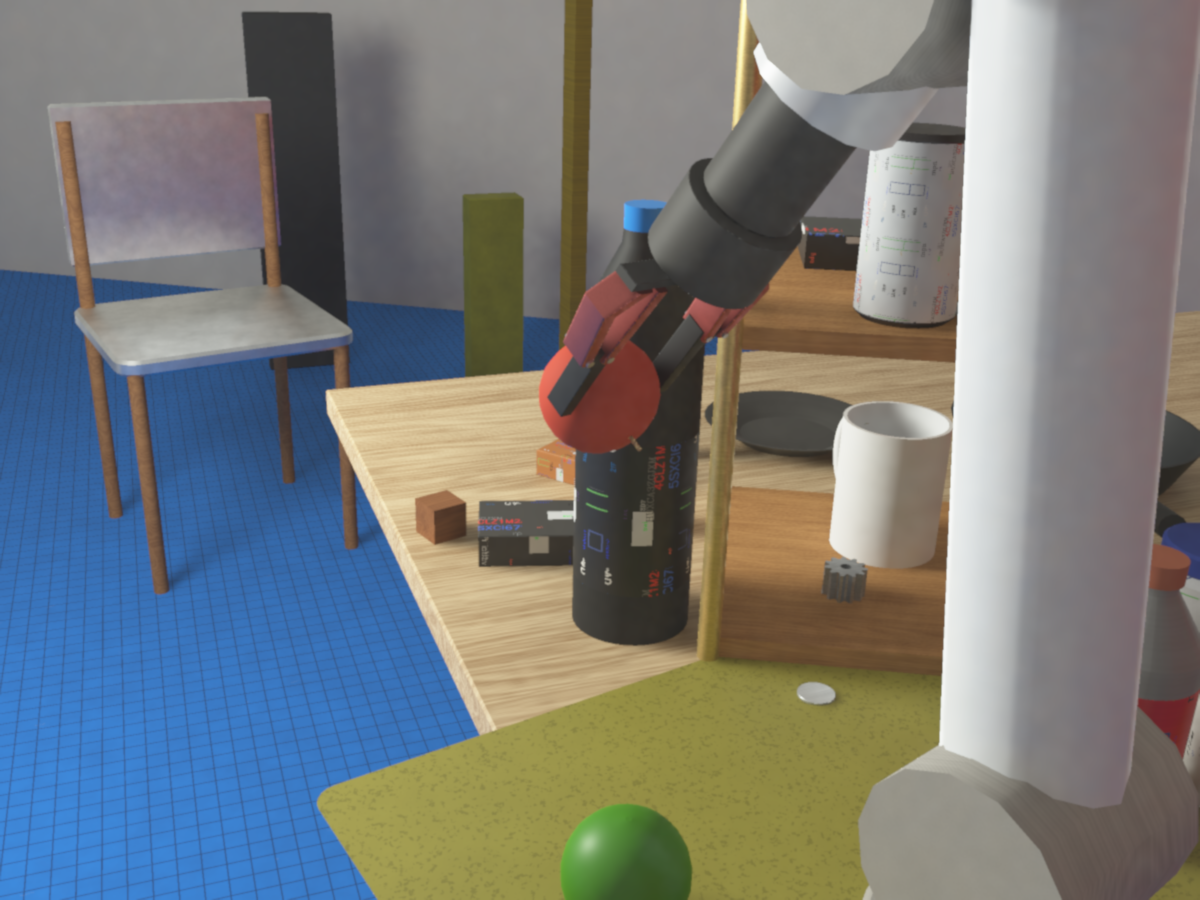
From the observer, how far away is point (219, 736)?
187.5cm

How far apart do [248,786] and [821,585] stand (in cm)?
114.2

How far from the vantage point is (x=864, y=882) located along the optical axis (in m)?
0.657

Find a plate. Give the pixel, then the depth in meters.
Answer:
[787, 422], 1.300 meters

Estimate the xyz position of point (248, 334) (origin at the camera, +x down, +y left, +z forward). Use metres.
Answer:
(-0.217, 0.660, 2.272)

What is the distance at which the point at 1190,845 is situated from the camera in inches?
21.45

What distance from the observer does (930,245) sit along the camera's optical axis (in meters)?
0.755

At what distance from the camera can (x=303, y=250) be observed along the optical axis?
3.407 m

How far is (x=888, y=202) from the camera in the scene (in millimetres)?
755

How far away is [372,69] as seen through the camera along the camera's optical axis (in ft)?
12.821

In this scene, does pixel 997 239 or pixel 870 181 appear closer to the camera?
pixel 997 239

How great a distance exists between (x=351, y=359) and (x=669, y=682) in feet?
9.601

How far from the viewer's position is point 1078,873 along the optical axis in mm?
487

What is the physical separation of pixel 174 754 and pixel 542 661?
1.189 metres

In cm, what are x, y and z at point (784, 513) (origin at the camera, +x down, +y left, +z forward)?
(5.5, -16.1, 105.7)

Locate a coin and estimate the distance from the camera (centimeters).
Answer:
[816, 694], 82.1 centimeters

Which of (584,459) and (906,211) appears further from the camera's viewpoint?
(584,459)

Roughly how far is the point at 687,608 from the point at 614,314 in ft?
1.150

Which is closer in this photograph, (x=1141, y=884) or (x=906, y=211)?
(x=1141, y=884)
